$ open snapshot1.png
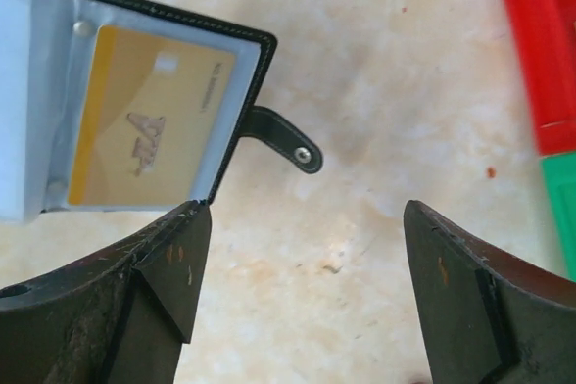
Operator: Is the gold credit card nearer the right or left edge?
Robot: left
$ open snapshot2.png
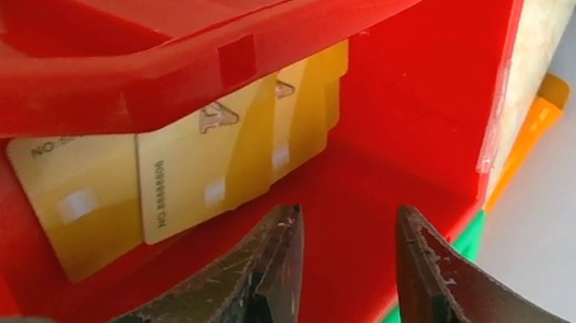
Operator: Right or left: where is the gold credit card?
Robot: left
